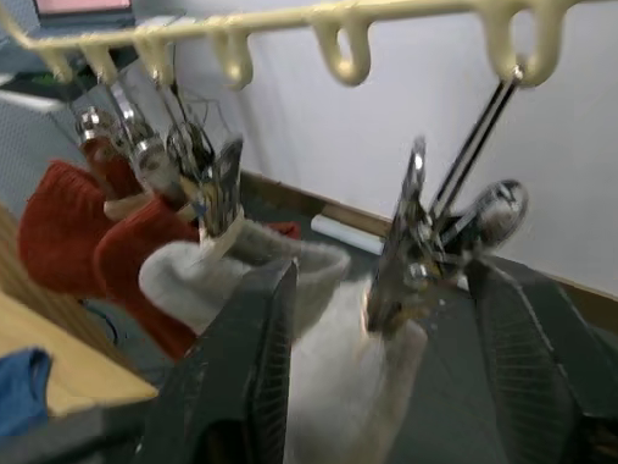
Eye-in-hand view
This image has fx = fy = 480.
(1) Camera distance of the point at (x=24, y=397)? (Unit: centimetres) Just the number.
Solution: 36.4
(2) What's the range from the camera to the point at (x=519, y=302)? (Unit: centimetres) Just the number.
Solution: 7.5
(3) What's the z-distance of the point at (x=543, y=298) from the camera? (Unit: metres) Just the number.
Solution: 0.074
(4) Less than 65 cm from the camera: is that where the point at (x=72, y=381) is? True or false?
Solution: true
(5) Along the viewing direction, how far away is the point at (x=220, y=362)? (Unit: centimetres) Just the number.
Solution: 6.8
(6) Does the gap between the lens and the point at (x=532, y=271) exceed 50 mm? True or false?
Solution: true
